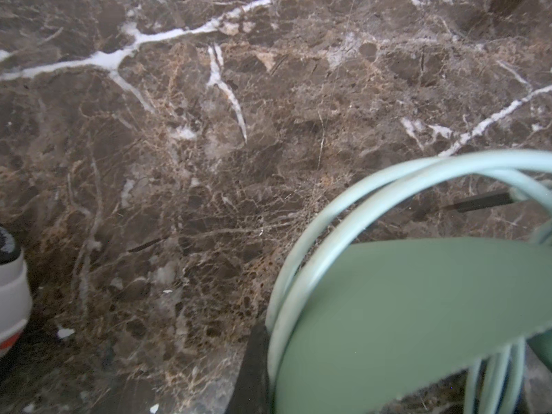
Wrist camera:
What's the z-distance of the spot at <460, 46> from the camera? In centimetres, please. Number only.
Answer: 20.7
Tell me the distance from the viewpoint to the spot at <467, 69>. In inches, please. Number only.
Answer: 8.0
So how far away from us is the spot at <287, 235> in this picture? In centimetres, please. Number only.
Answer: 14.4
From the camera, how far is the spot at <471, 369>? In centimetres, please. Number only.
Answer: 14.6
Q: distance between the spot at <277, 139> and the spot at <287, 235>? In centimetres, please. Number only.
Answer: 6.1
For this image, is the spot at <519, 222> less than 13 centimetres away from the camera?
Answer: No
